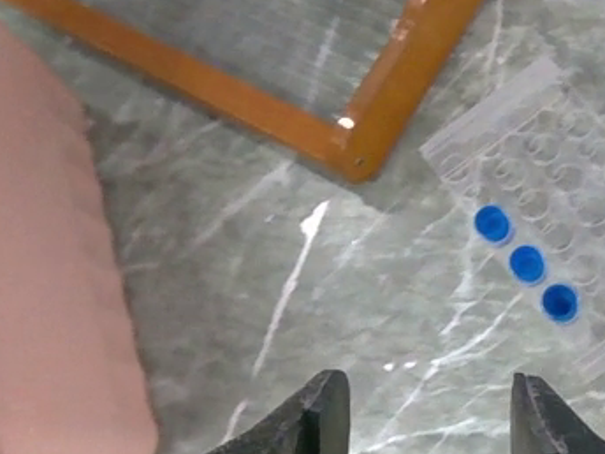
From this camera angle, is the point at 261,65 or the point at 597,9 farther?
the point at 261,65

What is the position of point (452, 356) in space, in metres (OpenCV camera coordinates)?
(0.072, 0.062, 0.360)

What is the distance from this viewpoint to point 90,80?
52.6 centimetres

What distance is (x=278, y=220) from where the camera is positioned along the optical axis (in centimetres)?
42.9

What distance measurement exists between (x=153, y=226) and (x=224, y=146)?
6.1 centimetres

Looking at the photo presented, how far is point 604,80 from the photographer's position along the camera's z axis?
0.371 metres

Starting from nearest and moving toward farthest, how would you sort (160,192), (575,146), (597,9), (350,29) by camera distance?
(575,146) < (597,9) < (350,29) < (160,192)

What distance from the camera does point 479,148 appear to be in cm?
37.9

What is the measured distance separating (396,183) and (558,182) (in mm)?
87

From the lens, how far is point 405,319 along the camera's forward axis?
1.238ft

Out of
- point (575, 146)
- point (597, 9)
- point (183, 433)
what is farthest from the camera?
point (183, 433)

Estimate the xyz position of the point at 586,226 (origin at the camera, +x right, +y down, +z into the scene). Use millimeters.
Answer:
(133, -1, 344)

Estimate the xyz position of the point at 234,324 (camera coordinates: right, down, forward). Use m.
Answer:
(-0.034, 0.053, 0.421)

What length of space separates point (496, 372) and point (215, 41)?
266 mm

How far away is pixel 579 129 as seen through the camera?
14.30 inches

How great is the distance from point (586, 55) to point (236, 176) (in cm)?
20.3

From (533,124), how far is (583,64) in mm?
45

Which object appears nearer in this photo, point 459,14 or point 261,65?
point 459,14

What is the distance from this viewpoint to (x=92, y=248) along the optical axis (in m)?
0.438

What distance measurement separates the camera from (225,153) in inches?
18.13

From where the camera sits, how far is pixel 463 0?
0.401 metres

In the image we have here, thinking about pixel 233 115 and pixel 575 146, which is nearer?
pixel 575 146

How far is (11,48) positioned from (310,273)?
200 millimetres
